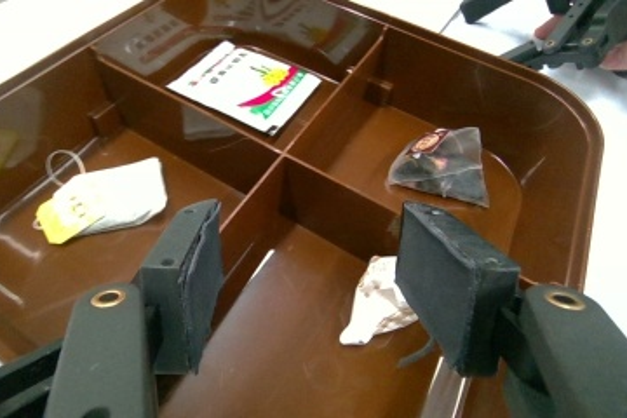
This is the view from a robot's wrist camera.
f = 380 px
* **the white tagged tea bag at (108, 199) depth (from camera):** 20 cm.
